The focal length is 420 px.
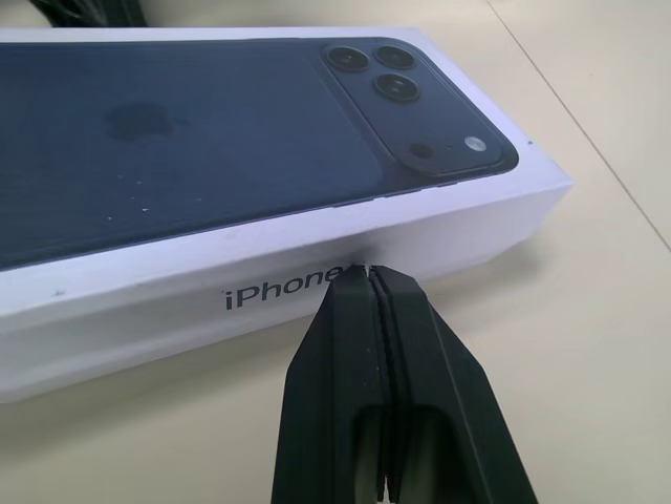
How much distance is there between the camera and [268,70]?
124 mm

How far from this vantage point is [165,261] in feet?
0.255

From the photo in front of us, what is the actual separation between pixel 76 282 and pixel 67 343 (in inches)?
0.76

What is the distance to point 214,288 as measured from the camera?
0.086m

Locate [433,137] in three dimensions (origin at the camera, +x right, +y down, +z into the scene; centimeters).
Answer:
(3.0, -3.3, 11.9)

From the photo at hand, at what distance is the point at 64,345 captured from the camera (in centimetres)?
8.4

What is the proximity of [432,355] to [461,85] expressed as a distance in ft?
0.369

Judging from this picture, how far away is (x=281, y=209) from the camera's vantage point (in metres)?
0.090

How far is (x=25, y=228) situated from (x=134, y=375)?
0.159 ft

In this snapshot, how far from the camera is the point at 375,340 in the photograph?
67mm

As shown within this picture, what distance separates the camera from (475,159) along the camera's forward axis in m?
0.117

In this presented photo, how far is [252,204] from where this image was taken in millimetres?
89

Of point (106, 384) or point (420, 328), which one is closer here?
point (420, 328)

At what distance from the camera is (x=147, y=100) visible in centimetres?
10.6

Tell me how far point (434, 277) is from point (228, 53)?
9.9cm

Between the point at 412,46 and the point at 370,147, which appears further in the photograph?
the point at 412,46

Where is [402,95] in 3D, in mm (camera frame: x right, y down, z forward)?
(23, -50, 130)

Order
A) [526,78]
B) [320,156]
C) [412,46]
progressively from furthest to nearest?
[526,78] → [412,46] → [320,156]

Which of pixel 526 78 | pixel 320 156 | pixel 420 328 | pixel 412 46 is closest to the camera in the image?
pixel 420 328

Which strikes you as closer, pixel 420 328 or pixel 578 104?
pixel 420 328

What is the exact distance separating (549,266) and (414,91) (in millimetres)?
92

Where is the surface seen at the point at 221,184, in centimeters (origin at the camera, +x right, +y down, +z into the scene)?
(-2.4, -1.5, 9.2)

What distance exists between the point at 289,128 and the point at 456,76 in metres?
0.074
